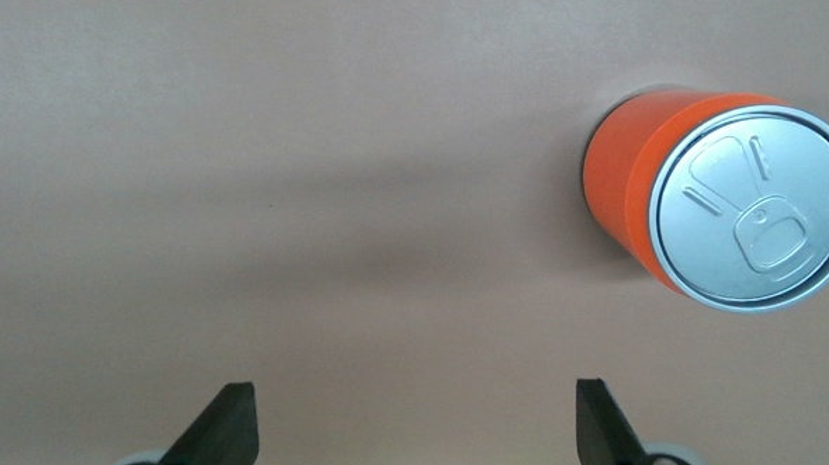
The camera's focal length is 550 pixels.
> Does aligning the hand with the orange can involve moving right? Reply YES or NO.
YES.
> Vertically, in the tool's frame, how far is it from the tool tip's line to the orange can? [centimeters] Roughly is fine.
up by 3
> Along the gripper's pointing direction, how far is the fingertip plane from the orange can? [centimeters] Roughly is fine. Digits only.
25
